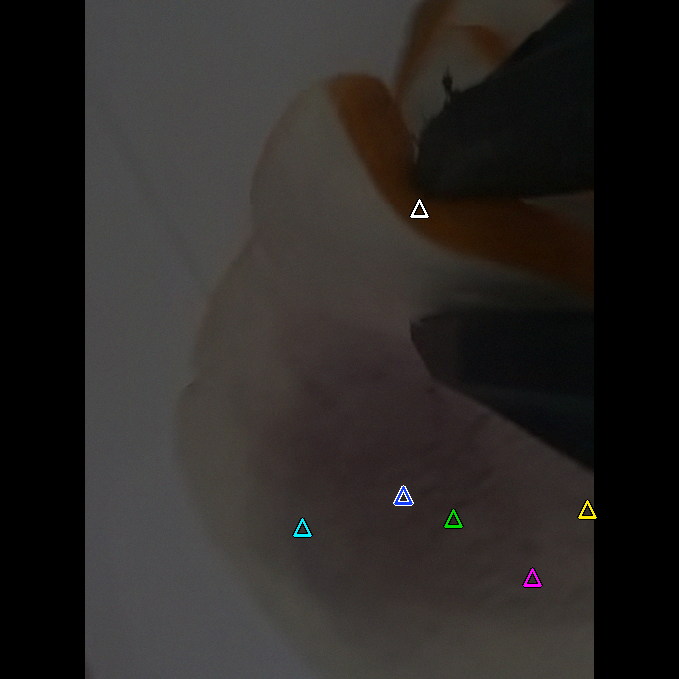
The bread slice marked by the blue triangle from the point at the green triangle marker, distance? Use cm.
Going straight from the bread slice marked by the blue triangle to the point at the green triangle marker covers 1.0 centimetres.
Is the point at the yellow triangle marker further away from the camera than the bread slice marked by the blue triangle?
No.
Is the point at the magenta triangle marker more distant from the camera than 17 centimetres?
No.
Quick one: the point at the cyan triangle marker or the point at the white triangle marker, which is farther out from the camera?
Comparing the point at the cyan triangle marker and the point at the white triangle marker, the more distant object is the point at the cyan triangle marker.
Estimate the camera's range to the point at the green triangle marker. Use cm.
The distance from the camera to the point at the green triangle marker is 12.5 centimetres.
